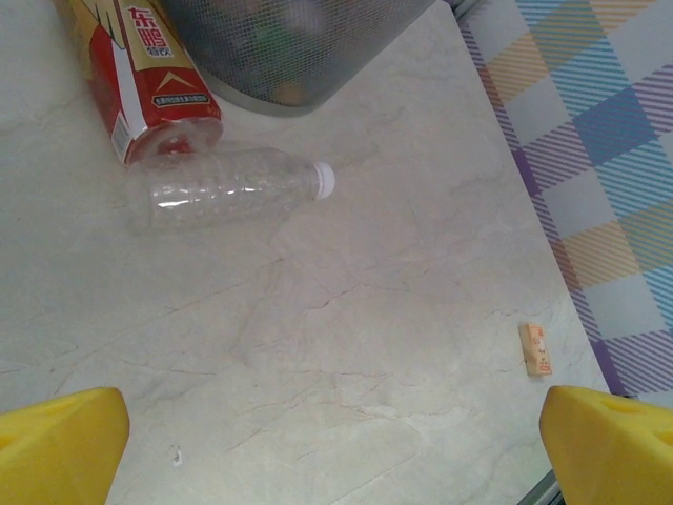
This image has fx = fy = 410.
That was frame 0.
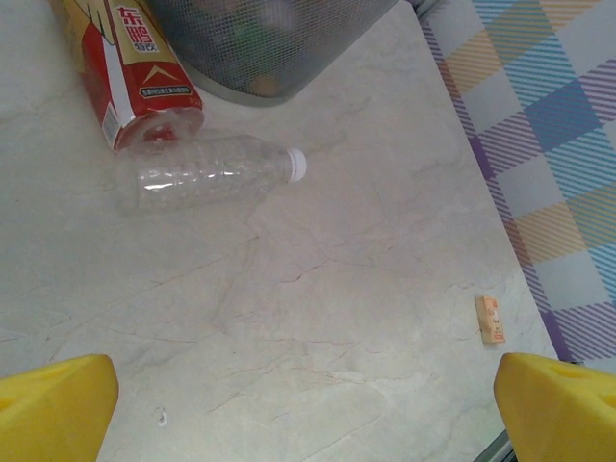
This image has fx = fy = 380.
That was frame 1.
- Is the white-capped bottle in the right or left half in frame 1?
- left
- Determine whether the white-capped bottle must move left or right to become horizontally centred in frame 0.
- right
